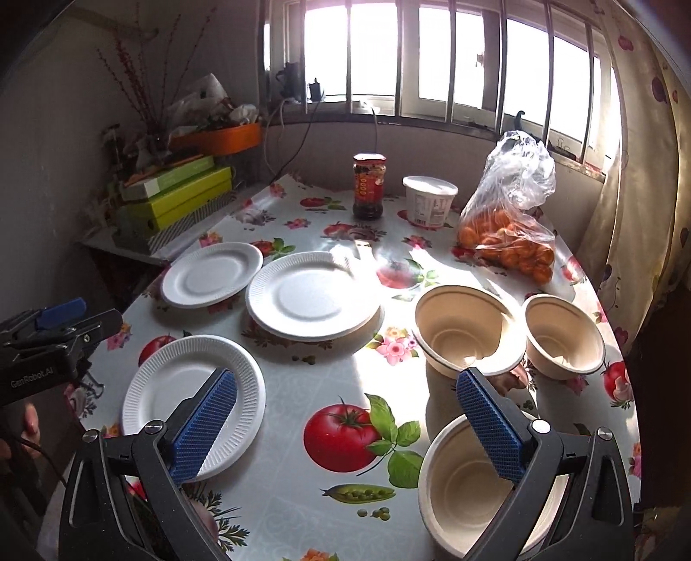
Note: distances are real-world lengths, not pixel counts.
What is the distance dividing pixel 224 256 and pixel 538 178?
52.9cm

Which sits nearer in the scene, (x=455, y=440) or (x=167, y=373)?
(x=455, y=440)

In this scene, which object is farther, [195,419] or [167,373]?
[167,373]

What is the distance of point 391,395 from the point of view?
24.3 centimetres

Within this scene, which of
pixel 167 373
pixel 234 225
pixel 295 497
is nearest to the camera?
pixel 295 497

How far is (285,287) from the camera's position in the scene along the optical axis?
364 mm

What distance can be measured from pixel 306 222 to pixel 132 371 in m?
0.43

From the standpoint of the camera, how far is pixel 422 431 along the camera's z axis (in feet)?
0.69

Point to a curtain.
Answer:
(639, 173)

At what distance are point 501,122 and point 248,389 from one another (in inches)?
31.18

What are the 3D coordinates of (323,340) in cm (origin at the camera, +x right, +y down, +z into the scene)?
(-2.5, 5.4, 29.7)

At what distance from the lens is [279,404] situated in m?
0.23

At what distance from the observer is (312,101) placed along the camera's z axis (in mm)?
647

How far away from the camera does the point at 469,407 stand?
0.304 feet

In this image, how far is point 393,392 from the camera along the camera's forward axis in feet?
0.81

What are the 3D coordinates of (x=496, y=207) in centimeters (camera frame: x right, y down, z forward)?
(27.7, -15.7, 41.2)

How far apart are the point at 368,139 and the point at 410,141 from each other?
118 millimetres

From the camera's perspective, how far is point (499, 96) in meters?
0.46
